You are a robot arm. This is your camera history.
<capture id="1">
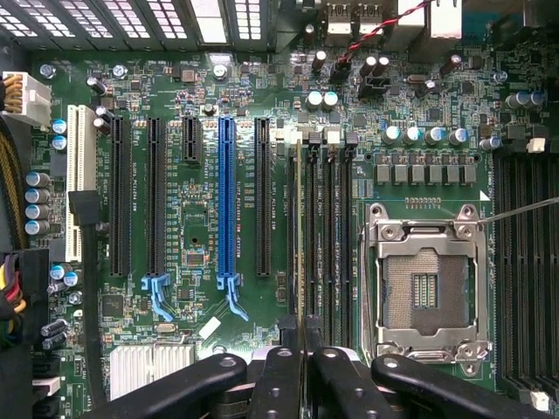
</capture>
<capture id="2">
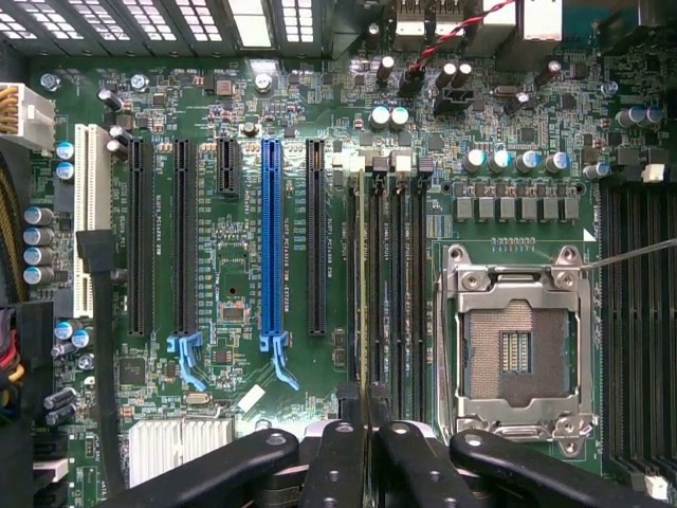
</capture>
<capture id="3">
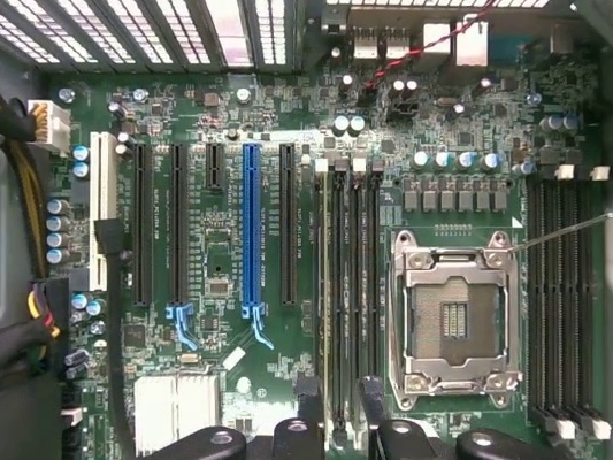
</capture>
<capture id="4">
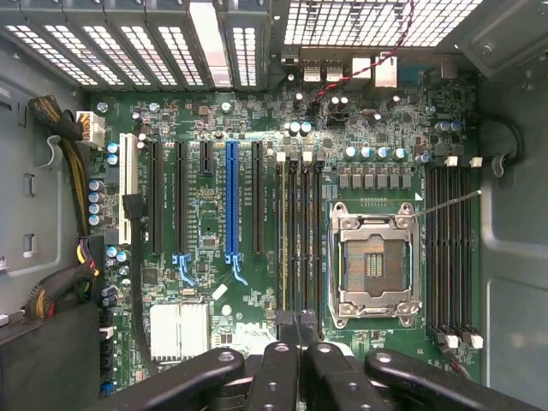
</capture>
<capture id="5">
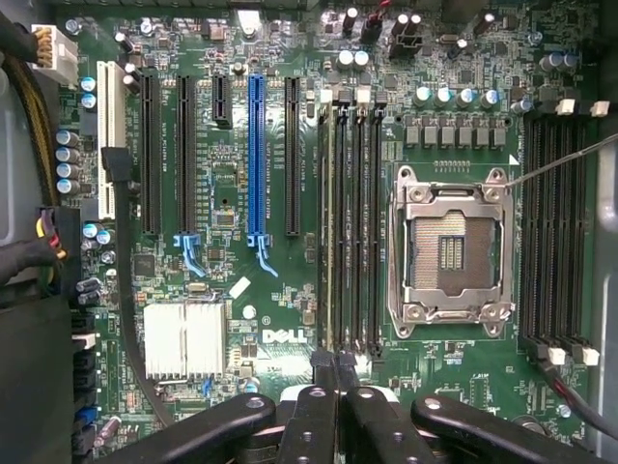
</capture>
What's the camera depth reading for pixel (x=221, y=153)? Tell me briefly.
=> It's roughly 22.3 cm from the lens.
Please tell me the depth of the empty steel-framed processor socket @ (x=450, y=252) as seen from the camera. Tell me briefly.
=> I'd estimate 22.7 cm.
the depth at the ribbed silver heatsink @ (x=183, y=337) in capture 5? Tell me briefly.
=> About 21.6 cm from the camera.
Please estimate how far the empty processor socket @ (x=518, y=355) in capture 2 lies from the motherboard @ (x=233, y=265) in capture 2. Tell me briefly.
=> The distance is about 14.3 cm.
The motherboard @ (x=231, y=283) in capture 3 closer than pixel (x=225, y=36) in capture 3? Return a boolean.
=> False
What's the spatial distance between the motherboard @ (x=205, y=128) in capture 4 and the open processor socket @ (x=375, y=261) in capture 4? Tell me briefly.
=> ~17.6 cm
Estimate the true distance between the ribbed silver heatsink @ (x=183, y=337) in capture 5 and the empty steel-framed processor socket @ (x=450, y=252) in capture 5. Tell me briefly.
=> About 16.4 cm.
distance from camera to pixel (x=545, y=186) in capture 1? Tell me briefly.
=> 20.6 cm from the camera.
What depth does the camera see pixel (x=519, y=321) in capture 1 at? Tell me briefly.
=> Maybe 20.4 cm.
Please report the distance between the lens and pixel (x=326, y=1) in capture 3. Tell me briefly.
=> I'd estimate 22.6 cm.
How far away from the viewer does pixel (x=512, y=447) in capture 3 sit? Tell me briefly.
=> Close to 9.4 cm.
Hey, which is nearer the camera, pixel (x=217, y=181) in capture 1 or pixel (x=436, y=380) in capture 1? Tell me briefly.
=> Pixel (x=436, y=380) in capture 1 is closer to the camera.
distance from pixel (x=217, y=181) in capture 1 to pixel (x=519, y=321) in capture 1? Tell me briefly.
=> Just about 19.9 cm.
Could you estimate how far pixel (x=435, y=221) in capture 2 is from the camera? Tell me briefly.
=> Roughly 20.1 cm from the viewpoint.
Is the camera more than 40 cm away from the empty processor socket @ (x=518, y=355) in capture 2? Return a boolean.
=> False
